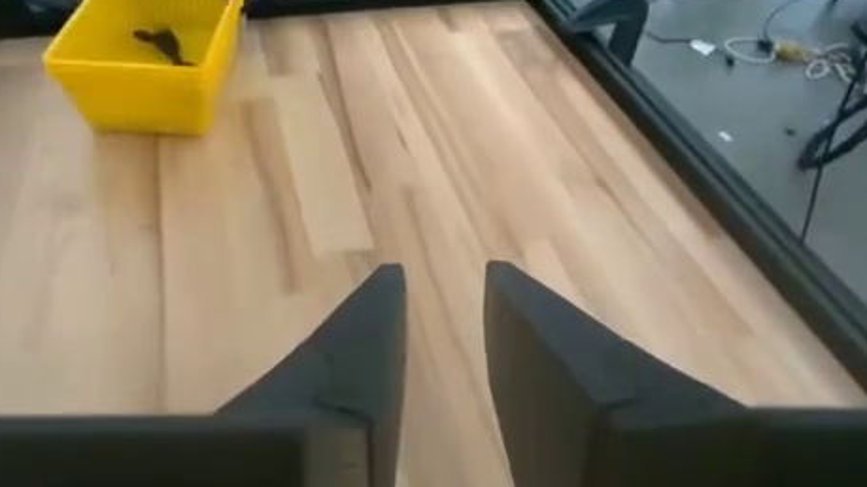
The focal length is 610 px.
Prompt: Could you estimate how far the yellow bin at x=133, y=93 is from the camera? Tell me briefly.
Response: Somewhere near 0.432 meters.

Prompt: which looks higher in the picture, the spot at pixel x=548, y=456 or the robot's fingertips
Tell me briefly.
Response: The robot's fingertips are higher in the picture.

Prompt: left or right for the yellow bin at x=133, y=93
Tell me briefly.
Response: I'd say left.

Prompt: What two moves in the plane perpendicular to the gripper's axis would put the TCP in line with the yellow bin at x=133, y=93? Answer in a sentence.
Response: It's 0.194 meters left and 0.037 meters down in the gripper's frame.

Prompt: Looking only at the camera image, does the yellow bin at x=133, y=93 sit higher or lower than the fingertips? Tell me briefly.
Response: The yellow bin at x=133, y=93 is higher in the camera image.

